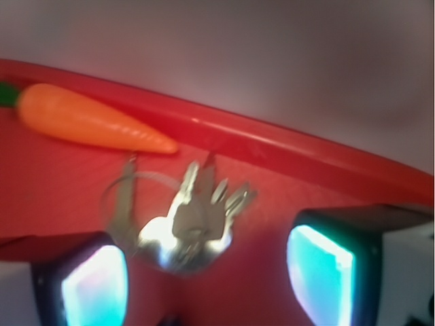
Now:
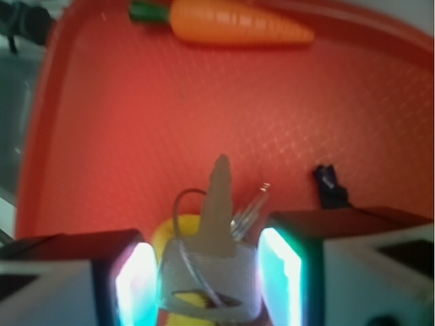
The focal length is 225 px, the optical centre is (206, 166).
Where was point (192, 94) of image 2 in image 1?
[45, 193]
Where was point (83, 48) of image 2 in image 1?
out of view
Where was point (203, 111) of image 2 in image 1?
[53, 217]
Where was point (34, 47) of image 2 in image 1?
out of view
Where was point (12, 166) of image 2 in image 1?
out of view
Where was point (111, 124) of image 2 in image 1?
out of view
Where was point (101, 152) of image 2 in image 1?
out of view
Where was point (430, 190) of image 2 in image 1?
out of view
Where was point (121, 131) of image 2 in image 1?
out of view
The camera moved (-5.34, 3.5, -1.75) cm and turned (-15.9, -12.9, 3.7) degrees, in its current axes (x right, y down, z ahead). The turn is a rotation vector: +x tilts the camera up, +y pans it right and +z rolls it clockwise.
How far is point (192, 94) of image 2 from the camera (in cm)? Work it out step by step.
In image 1: (45, 193)
Lens distortion: too large to triangulate
Depth by eye ≈ 16.1 cm
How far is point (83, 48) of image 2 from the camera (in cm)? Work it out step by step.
In image 1: out of view, so can't triangulate
Depth by eye ≈ 19.1 cm
